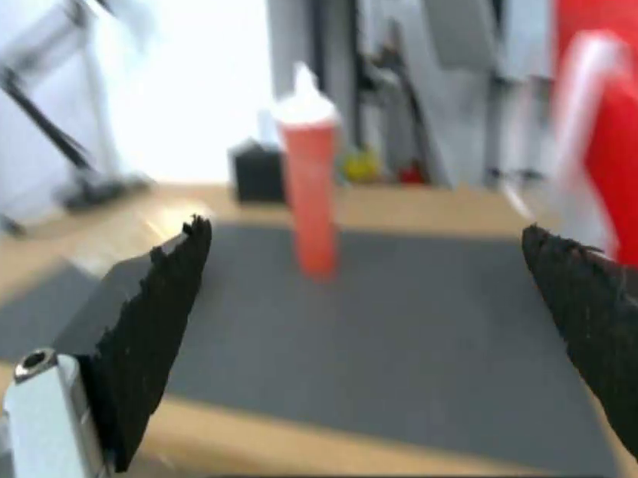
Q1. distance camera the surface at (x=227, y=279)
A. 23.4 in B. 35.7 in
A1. A

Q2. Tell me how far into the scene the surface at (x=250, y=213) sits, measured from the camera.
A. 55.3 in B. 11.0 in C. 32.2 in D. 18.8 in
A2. C

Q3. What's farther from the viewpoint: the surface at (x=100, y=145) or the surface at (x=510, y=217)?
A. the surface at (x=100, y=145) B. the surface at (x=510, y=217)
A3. A

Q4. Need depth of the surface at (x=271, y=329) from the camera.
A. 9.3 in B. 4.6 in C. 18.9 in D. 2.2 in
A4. C

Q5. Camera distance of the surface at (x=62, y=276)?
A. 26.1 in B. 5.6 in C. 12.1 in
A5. A

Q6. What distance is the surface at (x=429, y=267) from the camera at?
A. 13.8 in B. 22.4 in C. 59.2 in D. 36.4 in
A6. B

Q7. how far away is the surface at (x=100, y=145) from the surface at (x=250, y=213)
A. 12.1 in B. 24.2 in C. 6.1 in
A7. B

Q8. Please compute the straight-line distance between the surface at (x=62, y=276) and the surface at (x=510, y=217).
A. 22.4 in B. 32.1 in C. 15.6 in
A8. B

